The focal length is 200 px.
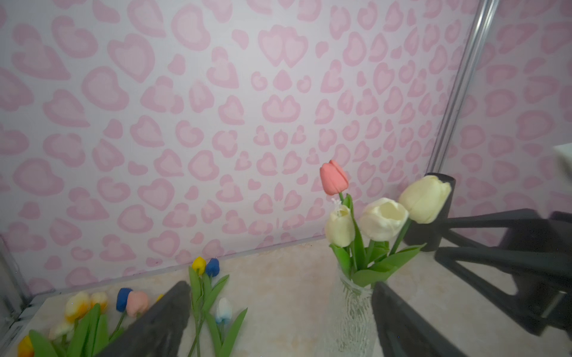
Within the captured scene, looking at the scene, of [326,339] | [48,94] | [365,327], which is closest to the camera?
[365,327]

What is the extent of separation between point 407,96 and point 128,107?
2.413 ft

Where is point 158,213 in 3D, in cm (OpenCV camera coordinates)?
(-28.9, 7.9, 48.3)

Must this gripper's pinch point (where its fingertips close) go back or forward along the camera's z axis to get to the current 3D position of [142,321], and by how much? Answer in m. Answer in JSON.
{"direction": "back", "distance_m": 0.024}

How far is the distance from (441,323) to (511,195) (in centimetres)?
43.7

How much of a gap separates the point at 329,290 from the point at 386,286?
0.447 m

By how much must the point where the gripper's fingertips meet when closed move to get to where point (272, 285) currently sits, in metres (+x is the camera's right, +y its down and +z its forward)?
(-0.013, 0.189, 0.383)

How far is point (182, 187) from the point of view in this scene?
48.2cm

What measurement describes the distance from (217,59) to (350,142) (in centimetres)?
41.4

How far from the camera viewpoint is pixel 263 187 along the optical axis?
55.5cm

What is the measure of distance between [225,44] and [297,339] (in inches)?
22.40

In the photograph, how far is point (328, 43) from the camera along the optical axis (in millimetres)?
488

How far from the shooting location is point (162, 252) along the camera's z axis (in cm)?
51.8

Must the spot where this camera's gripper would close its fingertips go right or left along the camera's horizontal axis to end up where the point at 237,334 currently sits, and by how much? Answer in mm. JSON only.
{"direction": "left", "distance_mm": 76}

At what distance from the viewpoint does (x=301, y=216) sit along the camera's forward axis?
2.071 feet

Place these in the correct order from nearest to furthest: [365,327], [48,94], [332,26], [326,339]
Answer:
[365,327]
[326,339]
[48,94]
[332,26]

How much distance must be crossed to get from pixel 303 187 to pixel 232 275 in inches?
11.57

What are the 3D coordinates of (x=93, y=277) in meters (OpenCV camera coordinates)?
(-0.448, 0.225, 0.483)

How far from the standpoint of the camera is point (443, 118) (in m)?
0.688

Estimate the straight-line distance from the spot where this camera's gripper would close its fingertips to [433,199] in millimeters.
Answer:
170

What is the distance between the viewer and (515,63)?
1.785ft

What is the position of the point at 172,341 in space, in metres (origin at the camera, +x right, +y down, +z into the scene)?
(-0.043, 0.062, 0.081)

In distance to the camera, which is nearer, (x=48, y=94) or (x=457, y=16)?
(x=48, y=94)

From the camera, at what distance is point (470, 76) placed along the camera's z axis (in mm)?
624

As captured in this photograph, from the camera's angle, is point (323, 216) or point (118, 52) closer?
point (118, 52)

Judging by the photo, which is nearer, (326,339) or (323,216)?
(326,339)

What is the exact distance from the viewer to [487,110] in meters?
0.606
